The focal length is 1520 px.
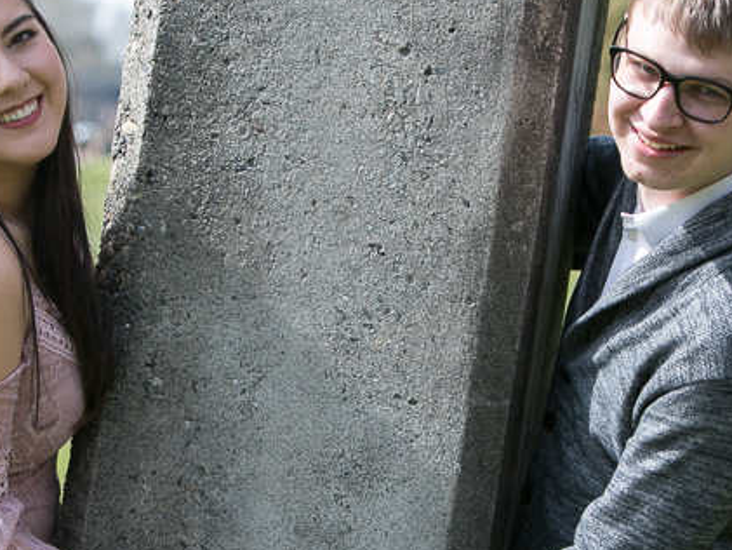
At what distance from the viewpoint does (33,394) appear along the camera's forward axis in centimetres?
256

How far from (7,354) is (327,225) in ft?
1.92

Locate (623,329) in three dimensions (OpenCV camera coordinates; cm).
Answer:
(42, 9, 250)

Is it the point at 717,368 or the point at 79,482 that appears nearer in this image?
the point at 717,368

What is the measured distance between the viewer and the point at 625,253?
264 cm

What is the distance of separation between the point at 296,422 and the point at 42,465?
1.61ft

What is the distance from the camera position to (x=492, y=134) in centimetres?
261

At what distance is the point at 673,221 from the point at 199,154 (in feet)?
2.71

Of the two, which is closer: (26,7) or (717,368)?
(717,368)

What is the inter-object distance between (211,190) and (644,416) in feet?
2.80

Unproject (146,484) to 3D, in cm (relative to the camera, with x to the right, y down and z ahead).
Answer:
(-39, 38, 270)

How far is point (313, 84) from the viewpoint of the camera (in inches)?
104

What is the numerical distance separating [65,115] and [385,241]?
64 centimetres

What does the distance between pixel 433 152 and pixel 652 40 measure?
41 centimetres

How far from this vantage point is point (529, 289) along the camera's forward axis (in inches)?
106

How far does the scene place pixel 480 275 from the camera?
2.62m

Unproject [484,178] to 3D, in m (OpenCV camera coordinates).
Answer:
(0.20, -0.16, 2.61)

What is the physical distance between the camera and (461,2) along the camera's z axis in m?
2.61

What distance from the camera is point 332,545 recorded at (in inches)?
104

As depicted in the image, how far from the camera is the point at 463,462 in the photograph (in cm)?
263
